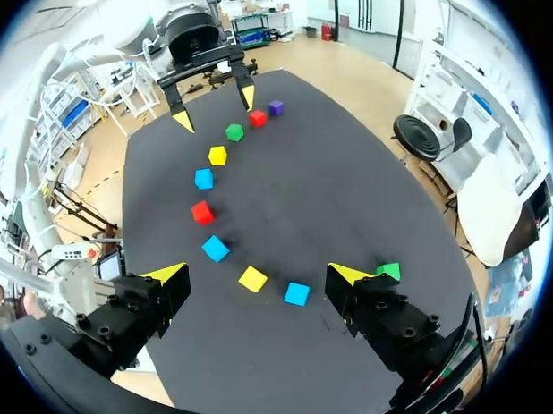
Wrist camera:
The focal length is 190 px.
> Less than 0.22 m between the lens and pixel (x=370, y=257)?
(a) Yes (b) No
b
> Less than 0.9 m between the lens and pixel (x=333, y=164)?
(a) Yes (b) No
a
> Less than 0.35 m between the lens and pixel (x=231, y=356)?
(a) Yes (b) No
a
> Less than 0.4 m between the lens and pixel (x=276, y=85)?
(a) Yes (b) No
b
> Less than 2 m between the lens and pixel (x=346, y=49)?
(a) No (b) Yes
a
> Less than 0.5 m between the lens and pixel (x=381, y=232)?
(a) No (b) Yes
b
